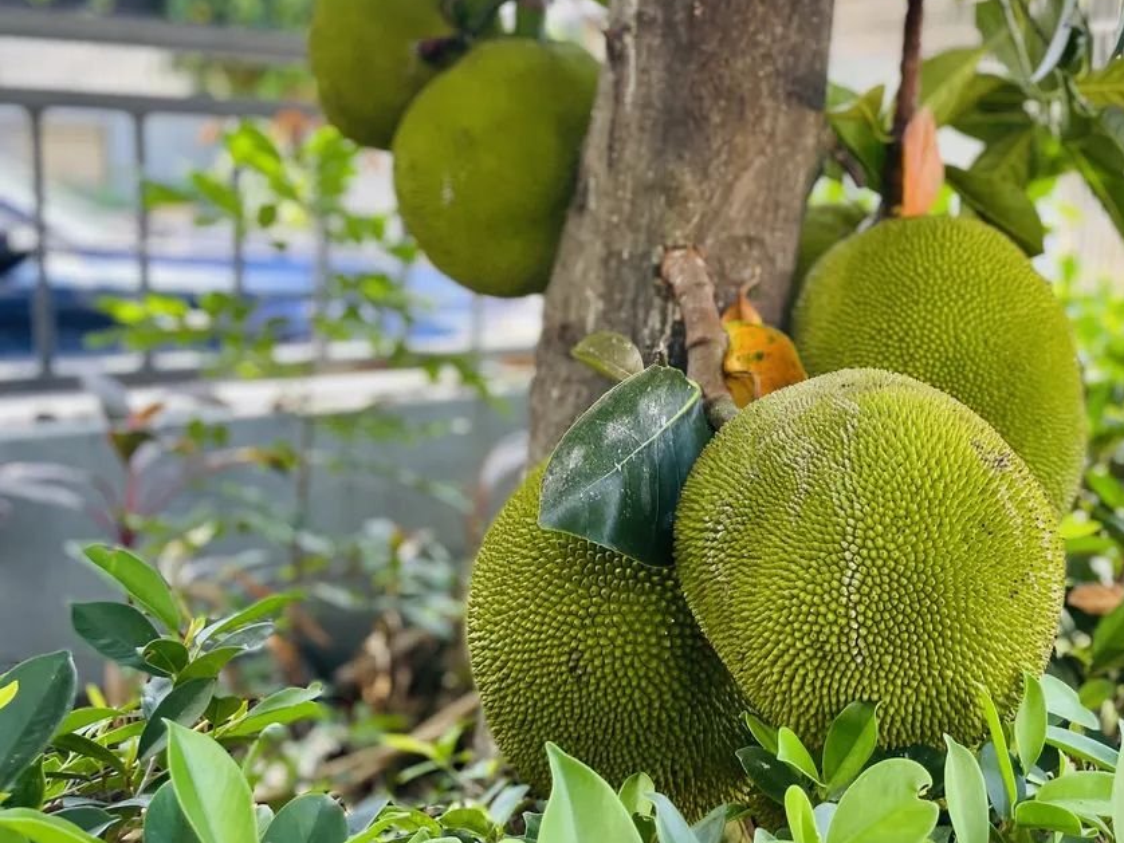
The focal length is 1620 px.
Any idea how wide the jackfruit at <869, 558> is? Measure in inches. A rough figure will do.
In reality, the jackfruit at <869, 558> is 9 in wide.
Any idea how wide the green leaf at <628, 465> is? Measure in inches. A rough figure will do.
In reality, the green leaf at <628, 465> is 3 in wide.
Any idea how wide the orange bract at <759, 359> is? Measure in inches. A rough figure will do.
In reality, the orange bract at <759, 359> is 2 in wide.
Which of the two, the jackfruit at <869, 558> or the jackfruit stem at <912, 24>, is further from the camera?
Of the jackfruit at <869, 558> and the jackfruit stem at <912, 24>, the one with the larger depth is the jackfruit stem.
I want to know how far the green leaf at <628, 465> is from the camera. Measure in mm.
The camera sees the green leaf at <628, 465> at a depth of 958 mm.
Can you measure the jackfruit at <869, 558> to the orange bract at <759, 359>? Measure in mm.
As the crow flies, the jackfruit at <869, 558> to the orange bract at <759, 359> is 245 mm.
